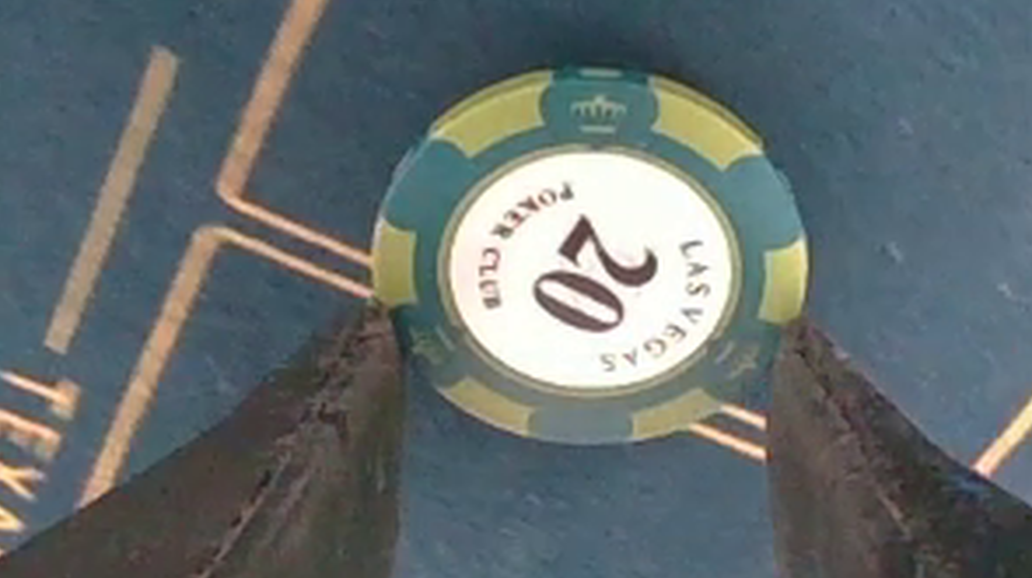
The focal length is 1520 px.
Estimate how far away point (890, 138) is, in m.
0.149
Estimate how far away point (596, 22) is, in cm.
14.3
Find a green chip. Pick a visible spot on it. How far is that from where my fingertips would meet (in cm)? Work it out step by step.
Where the fingertips would meet: at (581, 352), depth ~ 14.9 cm
Green chip: at (585, 218), depth ~ 14.0 cm
Forward = object depth - fingertip depth = 14.0 - 14.9 = -0.9 cm
Right of the fingertips ~ 0.1 cm
Down from the fingertips ~ -1.3 cm
Distance = sqrt(forward**2 + right**2 + down**2) = sqrt((-0.9)**2 + 0.1**2 + (-1.3)**2) = 1.6 cm
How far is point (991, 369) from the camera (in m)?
0.163
